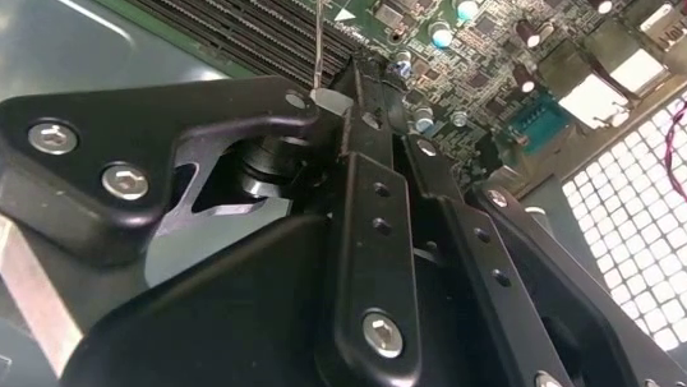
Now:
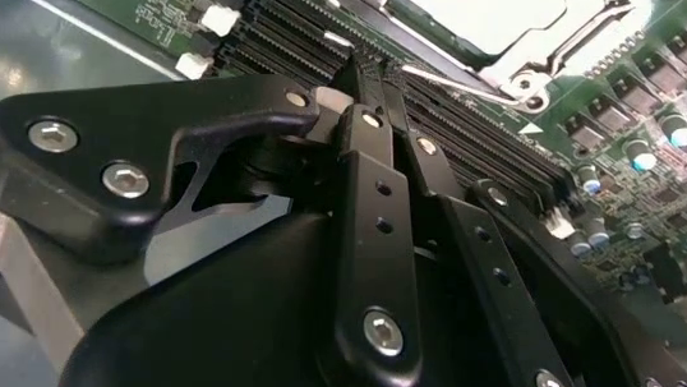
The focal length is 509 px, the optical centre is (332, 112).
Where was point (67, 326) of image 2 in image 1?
on the gripper
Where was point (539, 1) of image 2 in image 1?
out of view
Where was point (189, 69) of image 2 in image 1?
out of view
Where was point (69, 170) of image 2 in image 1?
on the gripper
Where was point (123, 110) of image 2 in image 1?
on the gripper
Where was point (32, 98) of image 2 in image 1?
on the gripper
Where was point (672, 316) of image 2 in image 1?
hidden
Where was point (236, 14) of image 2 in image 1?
out of view
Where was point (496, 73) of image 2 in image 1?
out of view
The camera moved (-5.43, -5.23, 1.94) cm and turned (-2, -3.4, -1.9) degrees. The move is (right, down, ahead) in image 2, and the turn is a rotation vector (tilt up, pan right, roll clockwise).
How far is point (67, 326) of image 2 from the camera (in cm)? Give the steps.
In image 1: it moves with the camera, so can't triangulate
Depth by eye ≈ 6.2 cm
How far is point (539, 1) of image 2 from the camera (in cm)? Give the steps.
In image 1: out of view, so can't triangulate
Depth by eye ≈ 14.8 cm
